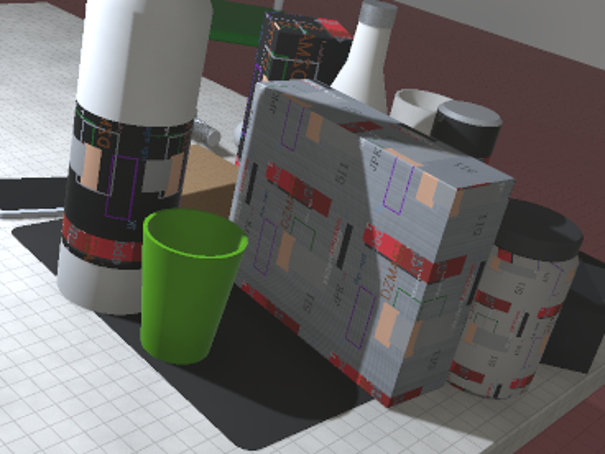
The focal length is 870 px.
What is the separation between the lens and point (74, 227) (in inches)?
25.06

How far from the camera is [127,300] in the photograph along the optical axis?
656mm

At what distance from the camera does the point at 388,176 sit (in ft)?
1.96

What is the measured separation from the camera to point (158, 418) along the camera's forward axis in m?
0.56

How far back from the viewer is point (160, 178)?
62.0 centimetres

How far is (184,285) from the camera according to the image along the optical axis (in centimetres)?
58.3

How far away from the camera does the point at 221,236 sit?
0.64 m

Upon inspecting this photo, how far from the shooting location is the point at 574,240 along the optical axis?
0.63 metres

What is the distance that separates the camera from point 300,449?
1.870 ft

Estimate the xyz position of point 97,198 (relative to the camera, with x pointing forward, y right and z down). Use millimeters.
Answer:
(617, -148, -21)
